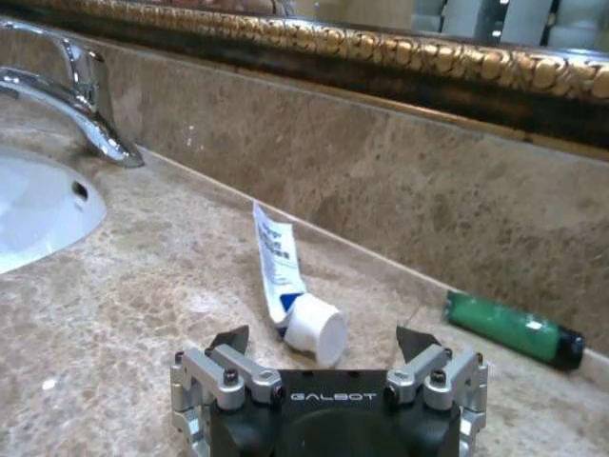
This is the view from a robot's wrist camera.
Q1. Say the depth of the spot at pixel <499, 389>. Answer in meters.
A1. 0.222 meters

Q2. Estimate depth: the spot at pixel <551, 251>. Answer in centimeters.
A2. 27.3 centimeters

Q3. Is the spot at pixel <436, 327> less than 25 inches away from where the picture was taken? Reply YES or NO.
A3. YES

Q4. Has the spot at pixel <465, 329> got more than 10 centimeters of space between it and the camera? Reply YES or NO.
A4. YES

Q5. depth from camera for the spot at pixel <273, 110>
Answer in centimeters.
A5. 39.6 centimeters

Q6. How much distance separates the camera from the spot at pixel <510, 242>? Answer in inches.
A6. 11.4 inches

